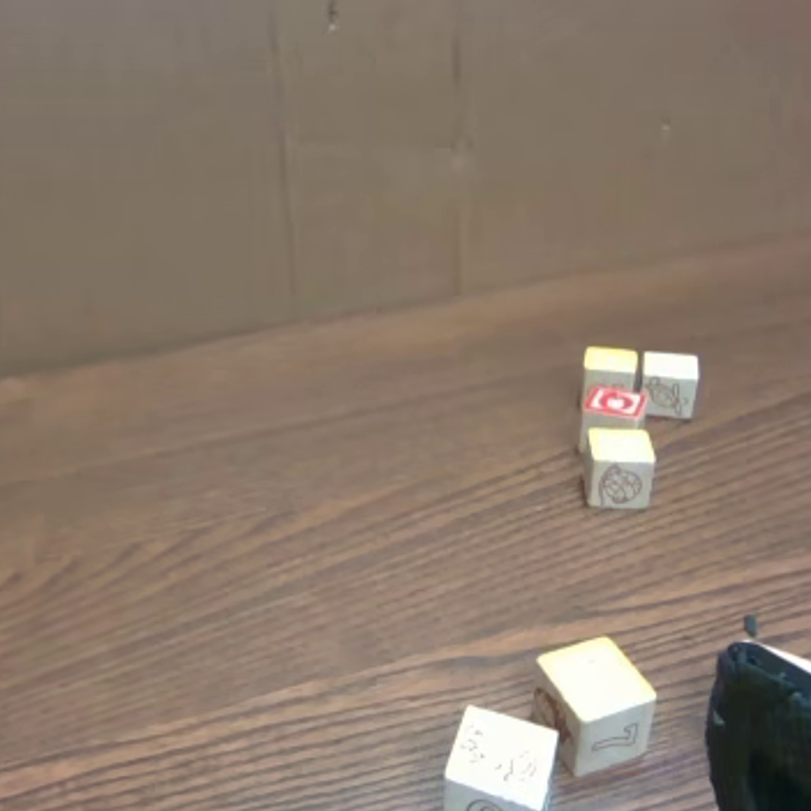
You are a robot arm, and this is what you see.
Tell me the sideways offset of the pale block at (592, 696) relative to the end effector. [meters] Right: 0.098 m.
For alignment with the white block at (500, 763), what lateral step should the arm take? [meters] Right: 0.062 m.
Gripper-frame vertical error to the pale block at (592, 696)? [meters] Down: 0.125 m.
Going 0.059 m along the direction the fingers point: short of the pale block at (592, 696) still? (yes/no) Yes.
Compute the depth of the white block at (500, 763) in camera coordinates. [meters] 0.235 m.
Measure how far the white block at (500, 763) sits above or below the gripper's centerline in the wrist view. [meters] Down: 0.129 m.
